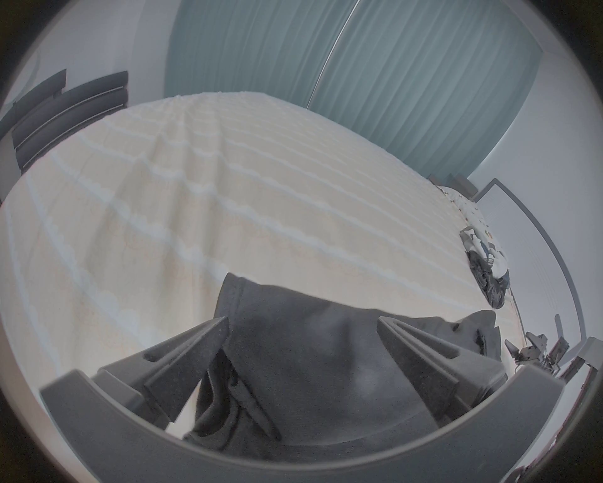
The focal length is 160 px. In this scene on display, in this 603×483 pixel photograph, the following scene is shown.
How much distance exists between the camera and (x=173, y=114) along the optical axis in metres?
0.264

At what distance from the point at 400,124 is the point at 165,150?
5.239 ft

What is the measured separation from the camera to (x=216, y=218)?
152 mm

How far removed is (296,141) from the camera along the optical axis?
1.224 feet

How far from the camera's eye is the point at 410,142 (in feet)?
3.702

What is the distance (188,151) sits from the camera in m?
0.197

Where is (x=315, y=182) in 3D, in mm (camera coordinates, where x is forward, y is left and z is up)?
(273, -25, 103)

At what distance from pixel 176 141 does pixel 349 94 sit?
55.25 inches

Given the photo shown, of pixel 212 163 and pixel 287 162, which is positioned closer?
pixel 212 163

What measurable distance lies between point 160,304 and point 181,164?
18.2cm

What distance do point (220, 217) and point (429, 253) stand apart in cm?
38.7

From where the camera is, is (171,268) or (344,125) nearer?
(171,268)

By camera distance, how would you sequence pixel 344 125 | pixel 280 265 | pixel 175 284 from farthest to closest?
pixel 344 125 → pixel 280 265 → pixel 175 284

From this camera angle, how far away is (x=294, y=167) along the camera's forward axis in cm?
28.0

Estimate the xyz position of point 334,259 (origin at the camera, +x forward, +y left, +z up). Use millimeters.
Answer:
(183, -38, -20)

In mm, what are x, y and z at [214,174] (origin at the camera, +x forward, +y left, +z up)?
(188, 112, 88)

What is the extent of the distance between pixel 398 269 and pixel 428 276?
0.283 ft

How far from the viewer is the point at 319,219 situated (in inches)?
8.49

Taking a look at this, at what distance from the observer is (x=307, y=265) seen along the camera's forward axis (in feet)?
0.541

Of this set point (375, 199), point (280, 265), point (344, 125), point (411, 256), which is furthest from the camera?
point (344, 125)

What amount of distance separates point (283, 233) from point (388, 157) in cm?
95.4

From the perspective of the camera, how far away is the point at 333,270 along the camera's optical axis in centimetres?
17.3

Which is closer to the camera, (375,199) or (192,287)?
(192,287)
